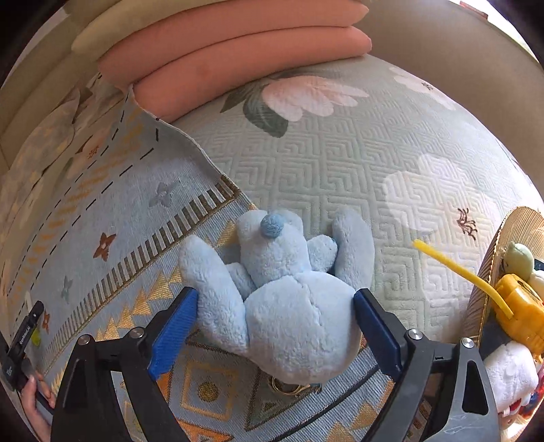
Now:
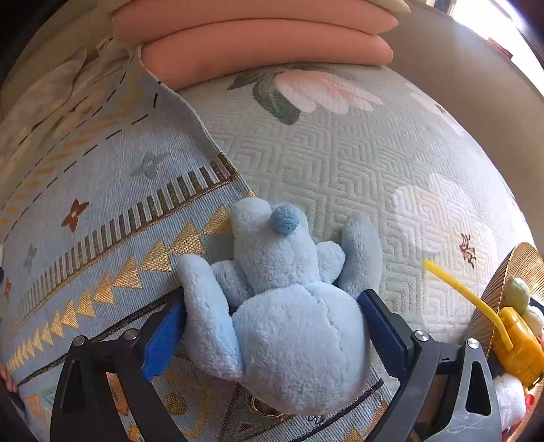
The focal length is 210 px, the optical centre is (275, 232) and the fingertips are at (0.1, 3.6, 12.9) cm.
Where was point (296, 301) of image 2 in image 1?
[284, 288]
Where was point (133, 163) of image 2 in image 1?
[148, 194]
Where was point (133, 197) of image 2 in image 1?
[154, 224]
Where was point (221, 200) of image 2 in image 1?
[229, 215]
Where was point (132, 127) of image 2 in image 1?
[141, 162]
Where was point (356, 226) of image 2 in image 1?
[342, 219]
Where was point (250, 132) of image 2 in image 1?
[246, 151]
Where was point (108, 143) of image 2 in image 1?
[122, 179]
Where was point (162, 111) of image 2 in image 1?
[165, 143]
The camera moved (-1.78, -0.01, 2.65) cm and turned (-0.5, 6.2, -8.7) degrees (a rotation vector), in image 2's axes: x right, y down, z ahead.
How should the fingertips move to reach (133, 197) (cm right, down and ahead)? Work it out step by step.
In image 1: (154, 224)
Lens distortion: too large to triangulate
Depth by eye ≈ 15.3 cm
Right of the camera ≈ -12.7 cm
Down from the camera ≈ -3.1 cm
From the fingertips = (right, down, depth) - fingertips = (-12.7, -3.1, 15.3) - (0.1, 3.6, 12.9) = (-12.8, -6.7, 2.4) cm
Between the fingers? no
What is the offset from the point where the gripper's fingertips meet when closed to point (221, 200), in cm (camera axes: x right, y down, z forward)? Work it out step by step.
In image 1: (229, 215)
Lens distortion: small
Without the rotation = (229, 215) rotated by (0.5, -6.2, 8.7) degrees = (208, 204)
Shift in x = 208 - 221 = -13 px
Pixels from centre = 208 - 275 = -67 px
Depth = (focal length · move right - pixels from centre · move ahead) / shift = (210 · (-1.78) - (-67) · 2.65) / (-13) = (-373.8 - (-177.55)) / (-13) = -196.25 / (-13) = 15.1 cm
Right of the camera ≈ -4.1 cm
Down from the camera ≈ -2.4 cm
From the fingertips = (right, down, depth) - fingertips = (-4.1, -2.4, 15.1) - (0.1, 3.6, 12.9) = (-4.2, -6.0, 2.2) cm
Between the fingers? no
